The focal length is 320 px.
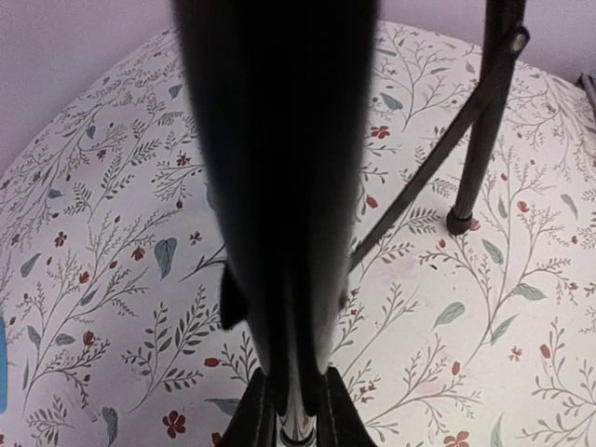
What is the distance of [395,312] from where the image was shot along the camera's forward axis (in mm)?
186

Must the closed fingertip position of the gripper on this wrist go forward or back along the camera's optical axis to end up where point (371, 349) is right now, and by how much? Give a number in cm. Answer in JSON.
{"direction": "forward", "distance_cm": 8.2}

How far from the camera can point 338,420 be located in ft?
0.206

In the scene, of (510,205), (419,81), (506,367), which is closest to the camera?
(506,367)

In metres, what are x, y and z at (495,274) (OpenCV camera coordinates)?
(0.140, 0.038, 0.190)

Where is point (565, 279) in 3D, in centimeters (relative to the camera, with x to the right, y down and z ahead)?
(20.5, 4.6, 17.7)

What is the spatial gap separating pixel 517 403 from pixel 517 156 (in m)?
0.214

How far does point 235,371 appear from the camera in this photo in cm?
17.5

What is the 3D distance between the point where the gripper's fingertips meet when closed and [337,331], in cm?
9.5

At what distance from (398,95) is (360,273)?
20.1 cm

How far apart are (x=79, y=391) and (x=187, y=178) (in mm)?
195

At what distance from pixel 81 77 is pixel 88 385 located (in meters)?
0.464

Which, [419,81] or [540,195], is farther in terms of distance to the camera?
[419,81]

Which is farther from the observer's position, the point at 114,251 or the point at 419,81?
the point at 419,81

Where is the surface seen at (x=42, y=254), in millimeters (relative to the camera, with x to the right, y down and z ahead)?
(-242, 34, 236)

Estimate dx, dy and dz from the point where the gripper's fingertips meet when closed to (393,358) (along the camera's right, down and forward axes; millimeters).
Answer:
(58, 31, 77)

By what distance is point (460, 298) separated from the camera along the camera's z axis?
0.607 ft

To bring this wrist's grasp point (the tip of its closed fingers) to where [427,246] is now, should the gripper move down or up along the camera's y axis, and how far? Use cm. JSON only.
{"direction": "up", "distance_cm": 3.3}

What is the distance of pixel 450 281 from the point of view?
0.192 meters

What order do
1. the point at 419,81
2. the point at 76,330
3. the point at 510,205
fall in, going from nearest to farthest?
the point at 76,330
the point at 510,205
the point at 419,81

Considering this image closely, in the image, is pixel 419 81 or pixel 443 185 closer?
pixel 443 185

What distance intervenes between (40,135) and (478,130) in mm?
519

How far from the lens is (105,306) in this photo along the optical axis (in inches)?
8.05

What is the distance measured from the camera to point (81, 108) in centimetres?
36.7

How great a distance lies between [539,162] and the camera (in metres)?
0.239

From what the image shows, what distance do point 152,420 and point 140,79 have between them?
41.1 centimetres

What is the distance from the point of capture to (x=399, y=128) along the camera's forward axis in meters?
0.273
